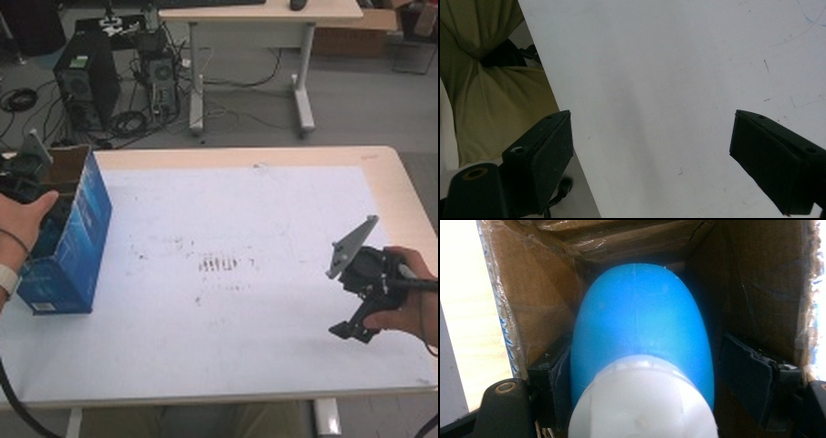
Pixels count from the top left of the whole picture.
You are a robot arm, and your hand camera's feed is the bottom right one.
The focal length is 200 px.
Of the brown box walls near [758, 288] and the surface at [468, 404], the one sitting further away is the surface at [468, 404].
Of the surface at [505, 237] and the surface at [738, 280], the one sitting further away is the surface at [738, 280].
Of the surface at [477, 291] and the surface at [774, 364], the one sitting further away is the surface at [477, 291].
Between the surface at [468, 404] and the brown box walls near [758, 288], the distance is 0.366 meters.
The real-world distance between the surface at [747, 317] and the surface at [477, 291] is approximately 0.307 meters.
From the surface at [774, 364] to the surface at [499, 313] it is 0.093 meters.
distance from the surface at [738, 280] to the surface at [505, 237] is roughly 0.104 meters
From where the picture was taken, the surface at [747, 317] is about 0.083 meters away.
